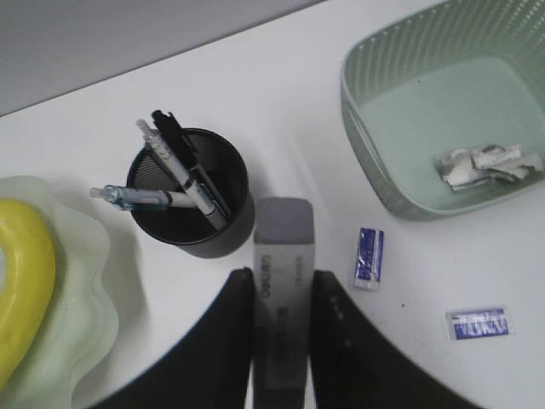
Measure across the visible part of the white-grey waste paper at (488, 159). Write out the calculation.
Actual size ≈ 3.0 cm
Opposite edges: (486, 146), (492, 180)
Size in the image = √((492 − 486)² + (180 − 146)²) = 35 px
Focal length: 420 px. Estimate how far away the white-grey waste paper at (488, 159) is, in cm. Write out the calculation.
Depth = focal length × actual size / size in the image = 420 × 3.0 / 35 = 36.0 cm
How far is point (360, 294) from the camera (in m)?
0.360
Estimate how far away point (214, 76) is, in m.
0.420
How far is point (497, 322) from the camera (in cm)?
35.0
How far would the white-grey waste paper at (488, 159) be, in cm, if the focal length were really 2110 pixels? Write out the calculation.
Depth = focal length × actual size / size in the image = 2110 × 3.0 / 35 = 180.9 cm
